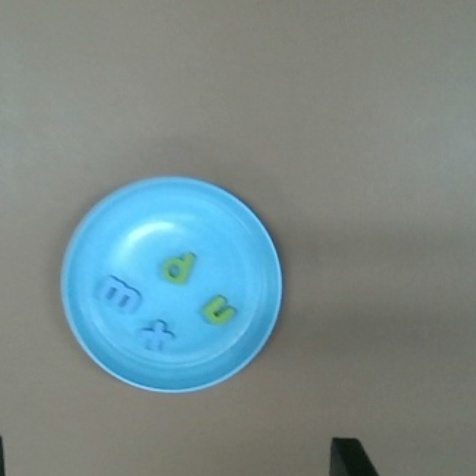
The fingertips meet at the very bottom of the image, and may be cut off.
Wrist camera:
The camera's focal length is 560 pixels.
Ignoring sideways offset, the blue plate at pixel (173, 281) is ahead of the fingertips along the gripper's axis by thirty-seven centimetres.
